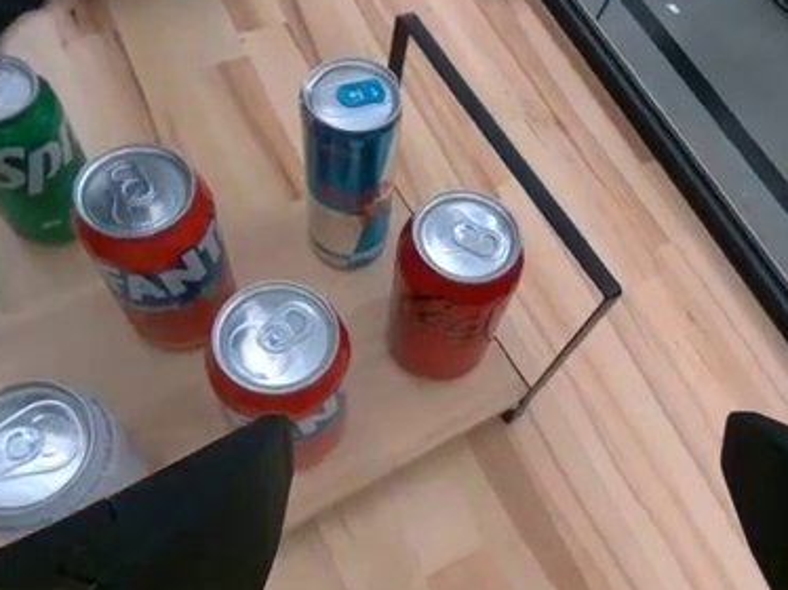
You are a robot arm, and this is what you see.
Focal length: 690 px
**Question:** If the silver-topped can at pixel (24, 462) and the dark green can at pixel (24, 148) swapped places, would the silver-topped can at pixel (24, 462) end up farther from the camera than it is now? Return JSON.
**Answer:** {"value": "yes"}

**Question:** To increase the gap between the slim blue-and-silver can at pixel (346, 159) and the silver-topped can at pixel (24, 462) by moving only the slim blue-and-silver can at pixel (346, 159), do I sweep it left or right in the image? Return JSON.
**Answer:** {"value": "right"}

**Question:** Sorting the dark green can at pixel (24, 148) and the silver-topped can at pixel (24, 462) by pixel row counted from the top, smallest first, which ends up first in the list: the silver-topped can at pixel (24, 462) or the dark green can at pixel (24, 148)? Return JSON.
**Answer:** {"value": "the dark green can"}

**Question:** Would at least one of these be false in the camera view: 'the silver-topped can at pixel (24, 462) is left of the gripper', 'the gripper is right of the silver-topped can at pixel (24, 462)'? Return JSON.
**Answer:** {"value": "no"}

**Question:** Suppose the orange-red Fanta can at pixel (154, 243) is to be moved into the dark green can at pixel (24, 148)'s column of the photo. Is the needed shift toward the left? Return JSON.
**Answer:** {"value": "yes"}

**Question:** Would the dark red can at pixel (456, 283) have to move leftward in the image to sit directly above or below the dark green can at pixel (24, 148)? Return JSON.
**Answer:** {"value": "yes"}

